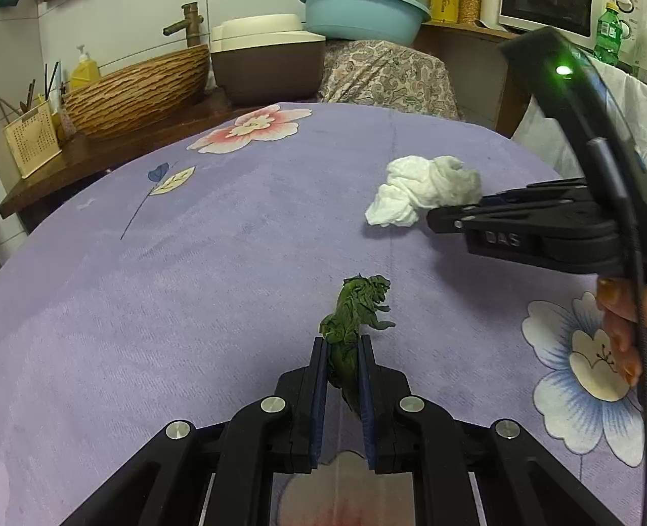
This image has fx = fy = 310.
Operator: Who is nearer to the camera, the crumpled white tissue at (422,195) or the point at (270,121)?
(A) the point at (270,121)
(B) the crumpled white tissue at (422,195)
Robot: B
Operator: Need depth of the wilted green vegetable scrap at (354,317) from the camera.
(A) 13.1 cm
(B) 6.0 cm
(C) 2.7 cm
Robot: A
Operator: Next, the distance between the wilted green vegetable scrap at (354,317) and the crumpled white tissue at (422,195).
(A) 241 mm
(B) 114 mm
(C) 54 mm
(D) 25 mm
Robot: B
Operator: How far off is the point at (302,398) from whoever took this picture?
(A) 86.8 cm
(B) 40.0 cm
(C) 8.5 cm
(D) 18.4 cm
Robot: C
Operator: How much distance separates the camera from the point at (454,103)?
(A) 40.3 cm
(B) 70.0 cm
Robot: B
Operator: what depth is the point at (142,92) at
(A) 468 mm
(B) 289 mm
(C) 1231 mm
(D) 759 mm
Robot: A
